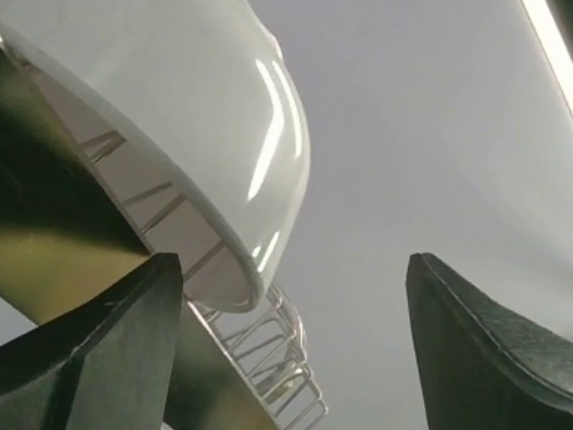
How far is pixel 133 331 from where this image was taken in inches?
4.16

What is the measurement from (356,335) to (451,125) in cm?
30.5

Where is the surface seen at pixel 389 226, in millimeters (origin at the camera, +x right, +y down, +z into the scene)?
(135, 15, 838)

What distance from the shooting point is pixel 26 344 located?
0.298 feet

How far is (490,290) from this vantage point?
894 mm

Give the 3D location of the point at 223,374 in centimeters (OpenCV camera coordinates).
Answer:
(-2.1, 5.4, 22.5)

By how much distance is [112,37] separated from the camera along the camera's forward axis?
110 mm

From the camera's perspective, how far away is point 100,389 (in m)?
0.090

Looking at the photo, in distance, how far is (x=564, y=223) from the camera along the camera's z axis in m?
0.914

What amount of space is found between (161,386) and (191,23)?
0.228 feet

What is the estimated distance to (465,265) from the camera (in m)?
0.877

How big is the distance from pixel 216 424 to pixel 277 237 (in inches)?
5.49

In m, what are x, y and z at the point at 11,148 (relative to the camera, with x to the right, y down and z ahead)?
(-0.047, -0.011, 0.109)

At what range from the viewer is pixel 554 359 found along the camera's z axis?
0.082 meters

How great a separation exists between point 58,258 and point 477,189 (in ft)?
2.619

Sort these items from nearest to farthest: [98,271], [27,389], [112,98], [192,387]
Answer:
[27,389] → [112,98] → [98,271] → [192,387]

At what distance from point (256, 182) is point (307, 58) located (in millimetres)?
682

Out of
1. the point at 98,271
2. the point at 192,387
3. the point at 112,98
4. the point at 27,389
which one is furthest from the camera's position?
the point at 192,387

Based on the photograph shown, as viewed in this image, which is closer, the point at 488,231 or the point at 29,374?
the point at 29,374

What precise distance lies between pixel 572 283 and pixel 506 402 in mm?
942

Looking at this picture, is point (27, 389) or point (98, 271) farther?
point (98, 271)

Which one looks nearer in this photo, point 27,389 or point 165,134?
point 27,389

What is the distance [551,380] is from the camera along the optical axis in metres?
0.072
